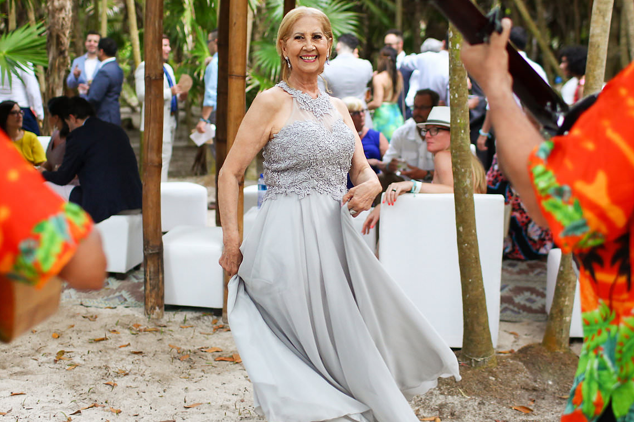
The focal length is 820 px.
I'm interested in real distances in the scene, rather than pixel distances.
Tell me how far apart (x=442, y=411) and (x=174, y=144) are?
1162 cm

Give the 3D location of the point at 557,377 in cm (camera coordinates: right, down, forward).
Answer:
(134, 93, 460)

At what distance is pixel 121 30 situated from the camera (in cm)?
1735

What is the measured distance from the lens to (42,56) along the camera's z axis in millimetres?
8389

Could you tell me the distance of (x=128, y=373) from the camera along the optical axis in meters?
4.71

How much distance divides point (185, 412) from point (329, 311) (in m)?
1.22

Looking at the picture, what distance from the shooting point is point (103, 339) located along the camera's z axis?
17.3ft

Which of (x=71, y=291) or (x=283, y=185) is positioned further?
(x=71, y=291)

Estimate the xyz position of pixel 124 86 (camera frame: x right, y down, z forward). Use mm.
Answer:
(-3399, -2214, 14422)

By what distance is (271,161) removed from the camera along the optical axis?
3.41 m

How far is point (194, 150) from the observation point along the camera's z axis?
47.6 feet

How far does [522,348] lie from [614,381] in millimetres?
3574

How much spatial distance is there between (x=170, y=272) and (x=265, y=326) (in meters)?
2.68

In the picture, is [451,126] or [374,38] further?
[374,38]

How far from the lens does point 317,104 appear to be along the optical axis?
3.44 meters

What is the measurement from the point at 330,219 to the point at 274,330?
1.68 ft

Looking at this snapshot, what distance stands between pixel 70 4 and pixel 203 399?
27.7 feet

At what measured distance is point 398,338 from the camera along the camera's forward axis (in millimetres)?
3460

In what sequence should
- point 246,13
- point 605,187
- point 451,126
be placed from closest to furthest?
point 605,187 < point 451,126 < point 246,13

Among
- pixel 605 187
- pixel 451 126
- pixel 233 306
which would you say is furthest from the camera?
pixel 451 126

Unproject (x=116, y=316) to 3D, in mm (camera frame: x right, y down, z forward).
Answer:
(-1420, 747, 5766)

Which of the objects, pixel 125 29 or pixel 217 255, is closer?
pixel 217 255

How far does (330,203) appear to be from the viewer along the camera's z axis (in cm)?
342
